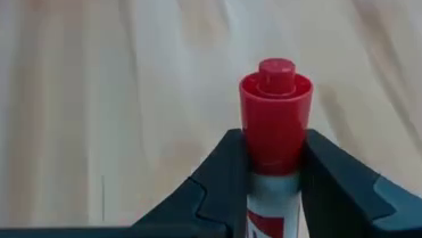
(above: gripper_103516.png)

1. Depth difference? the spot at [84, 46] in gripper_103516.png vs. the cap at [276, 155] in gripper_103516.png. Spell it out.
twenty-six centimetres
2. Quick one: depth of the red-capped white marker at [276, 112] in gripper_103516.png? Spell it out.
nine centimetres
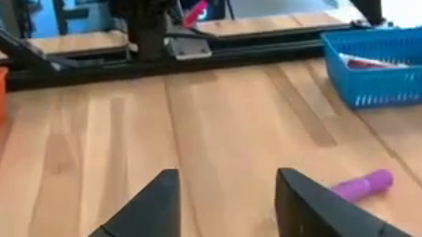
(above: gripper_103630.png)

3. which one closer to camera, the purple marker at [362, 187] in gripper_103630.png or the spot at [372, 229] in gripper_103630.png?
the spot at [372, 229] in gripper_103630.png
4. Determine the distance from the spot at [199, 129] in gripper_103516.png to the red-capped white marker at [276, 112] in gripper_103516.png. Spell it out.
nineteen centimetres
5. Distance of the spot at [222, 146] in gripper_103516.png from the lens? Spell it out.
nine centimetres
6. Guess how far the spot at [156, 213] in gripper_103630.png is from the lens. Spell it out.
eight centimetres
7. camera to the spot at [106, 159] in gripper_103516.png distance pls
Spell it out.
twenty-nine centimetres
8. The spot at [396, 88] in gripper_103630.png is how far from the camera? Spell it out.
fifty-two centimetres
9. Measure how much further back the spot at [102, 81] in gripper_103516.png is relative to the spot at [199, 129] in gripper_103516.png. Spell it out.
five centimetres
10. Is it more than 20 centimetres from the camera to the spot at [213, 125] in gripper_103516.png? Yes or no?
yes
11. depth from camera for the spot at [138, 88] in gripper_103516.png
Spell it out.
thirty-one centimetres
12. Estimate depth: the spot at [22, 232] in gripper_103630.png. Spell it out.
thirty-seven centimetres
